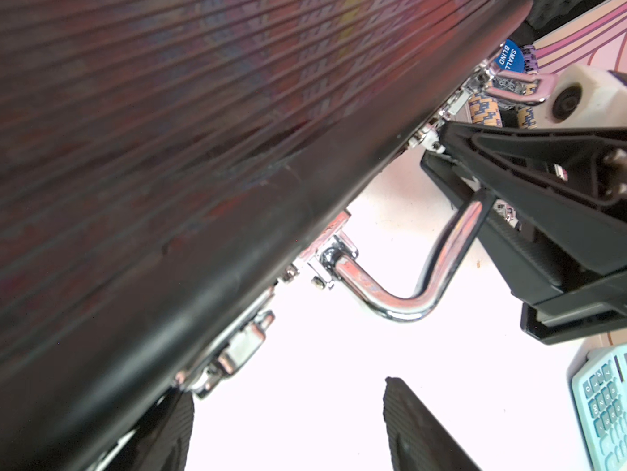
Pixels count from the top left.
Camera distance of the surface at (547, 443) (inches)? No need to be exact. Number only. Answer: 14
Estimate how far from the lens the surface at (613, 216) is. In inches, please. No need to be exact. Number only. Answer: 5
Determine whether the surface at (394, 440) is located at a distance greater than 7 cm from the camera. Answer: yes
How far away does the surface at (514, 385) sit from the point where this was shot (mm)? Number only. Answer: 338
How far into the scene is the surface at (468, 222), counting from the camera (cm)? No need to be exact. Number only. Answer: 12
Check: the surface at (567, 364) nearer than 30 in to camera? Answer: yes
